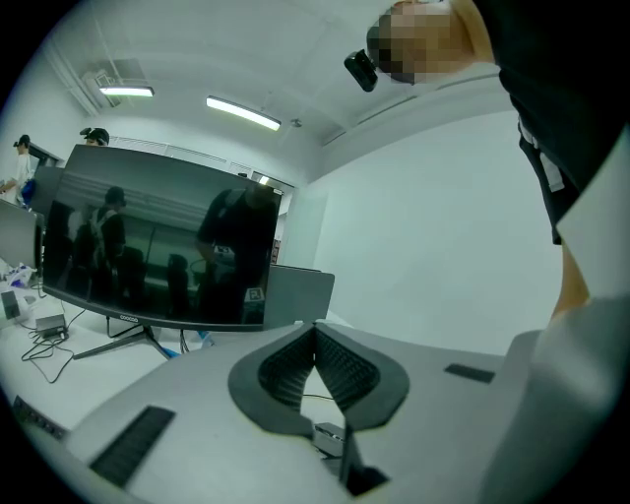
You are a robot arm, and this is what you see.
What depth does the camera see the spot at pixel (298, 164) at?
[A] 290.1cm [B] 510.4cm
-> A
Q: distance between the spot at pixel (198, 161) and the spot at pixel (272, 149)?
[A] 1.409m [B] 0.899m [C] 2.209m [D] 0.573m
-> A
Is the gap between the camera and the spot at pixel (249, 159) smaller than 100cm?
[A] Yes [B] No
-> B
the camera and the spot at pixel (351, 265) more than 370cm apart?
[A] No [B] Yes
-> A
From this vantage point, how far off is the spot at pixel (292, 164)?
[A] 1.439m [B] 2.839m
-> B
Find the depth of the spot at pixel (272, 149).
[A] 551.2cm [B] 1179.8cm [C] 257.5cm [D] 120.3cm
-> C
